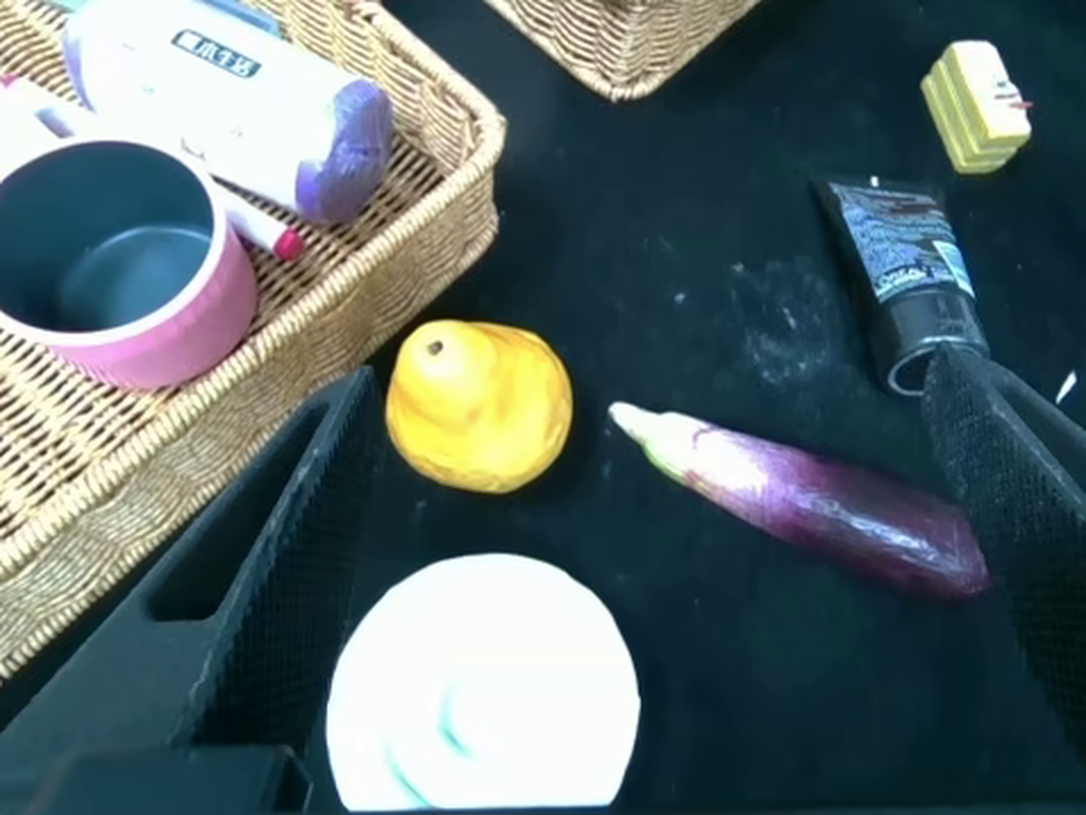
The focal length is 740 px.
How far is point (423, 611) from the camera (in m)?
0.258
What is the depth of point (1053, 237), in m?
0.406
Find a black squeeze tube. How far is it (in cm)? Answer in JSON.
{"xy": [889, 219], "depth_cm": 36.6}
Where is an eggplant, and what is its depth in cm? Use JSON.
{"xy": [823, 502], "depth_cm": 29.6}
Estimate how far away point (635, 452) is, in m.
0.328
